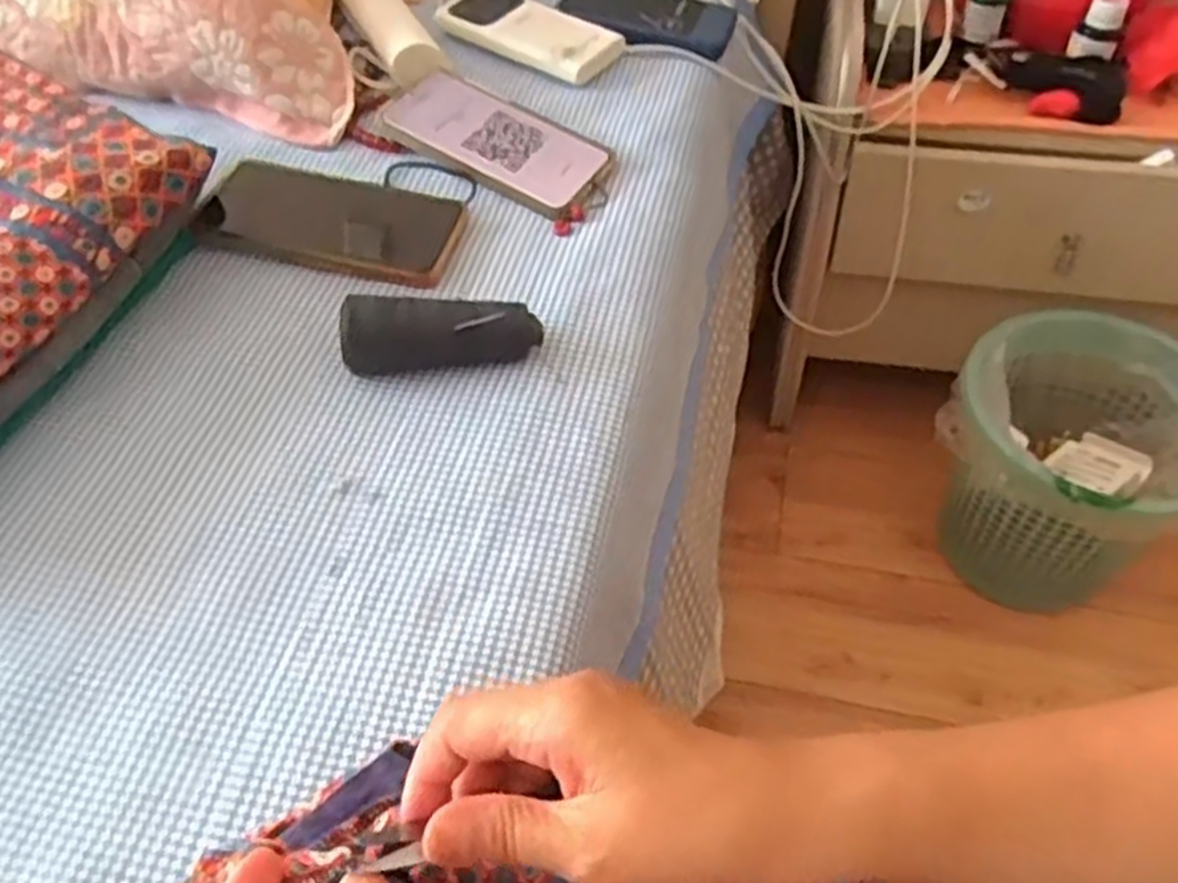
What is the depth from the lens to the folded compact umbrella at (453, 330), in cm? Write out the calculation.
Edges: (339, 335), (543, 335)
Actual span across the line of sight ≈ 11.6 cm
Span in the image = 543 - 339 = 204 px
Focal length ≈ 900 px
Depth = focal length · actual span / span in the image = 900 · 11.6 / 204 = 51.2 cm
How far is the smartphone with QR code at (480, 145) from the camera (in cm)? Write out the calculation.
Edges: (401, 94), (591, 189)
Actual span across the line of sight ≈ 15.2 cm
Span in the image = √((591 - 401)² + (189 - 94)²) = 212 px
Depth = focal length · actual span / span in the image = 900 · 15.2 / 212 = 64.5 cm
